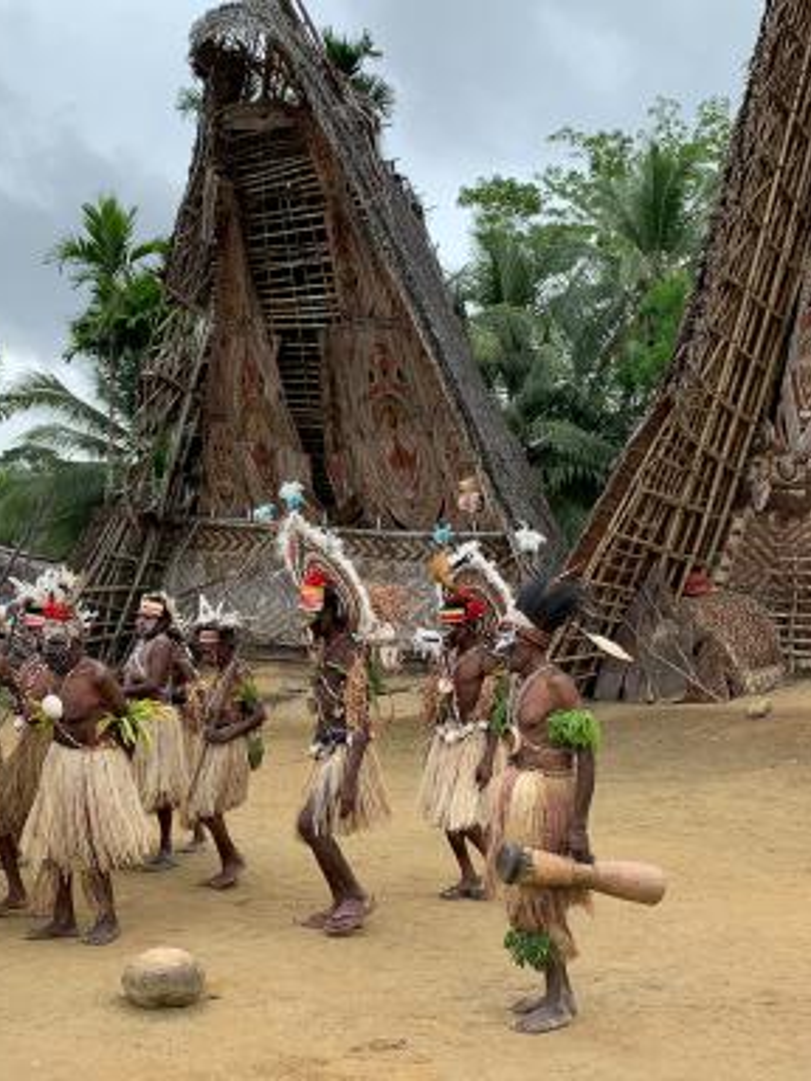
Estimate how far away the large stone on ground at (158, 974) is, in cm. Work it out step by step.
Endpoints: (121, 978), (206, 978)
True size ≈ 29.6 cm
Size in the image = 206 − 121 = 85 px
Focal length ≈ 1360 px
Depth = focal length × true size ÷ size in the image = 1360 × 29.6 ÷ 85 = 473.6 cm
